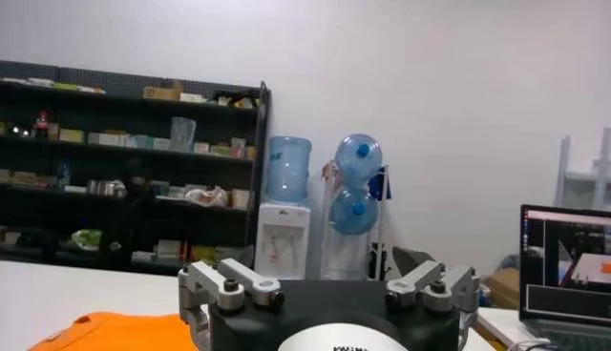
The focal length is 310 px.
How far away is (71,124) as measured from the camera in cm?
214.1

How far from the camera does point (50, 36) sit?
2.164 m

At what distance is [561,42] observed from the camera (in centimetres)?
224.5

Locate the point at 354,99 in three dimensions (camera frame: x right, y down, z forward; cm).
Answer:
(32.3, -54.6, 221.5)

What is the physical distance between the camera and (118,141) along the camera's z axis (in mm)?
1964

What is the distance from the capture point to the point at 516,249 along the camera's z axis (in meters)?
2.248

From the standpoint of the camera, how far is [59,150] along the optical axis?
2124 millimetres

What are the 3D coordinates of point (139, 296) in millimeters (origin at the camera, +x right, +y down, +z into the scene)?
(-358, 252, 656)

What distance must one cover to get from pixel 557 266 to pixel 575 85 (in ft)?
7.488

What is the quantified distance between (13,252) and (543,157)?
11.525 feet

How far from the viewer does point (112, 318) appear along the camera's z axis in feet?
1.707

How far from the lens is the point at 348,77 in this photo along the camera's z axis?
2.213 metres

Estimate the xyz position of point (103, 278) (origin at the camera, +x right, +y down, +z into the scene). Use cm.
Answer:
(-48.5, 23.9, 73.2)

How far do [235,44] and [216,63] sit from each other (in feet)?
0.624

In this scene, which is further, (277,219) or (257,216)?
(257,216)

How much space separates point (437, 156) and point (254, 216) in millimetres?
1352

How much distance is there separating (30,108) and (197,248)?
1.510 metres

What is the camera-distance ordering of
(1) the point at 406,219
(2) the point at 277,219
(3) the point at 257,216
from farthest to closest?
1. (1) the point at 406,219
2. (3) the point at 257,216
3. (2) the point at 277,219

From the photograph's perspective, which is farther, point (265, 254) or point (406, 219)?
point (406, 219)

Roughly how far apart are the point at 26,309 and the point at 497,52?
9.034ft

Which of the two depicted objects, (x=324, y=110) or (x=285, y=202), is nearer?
(x=285, y=202)

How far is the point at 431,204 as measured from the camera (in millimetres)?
2233

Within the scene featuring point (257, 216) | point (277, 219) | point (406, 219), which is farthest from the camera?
point (406, 219)
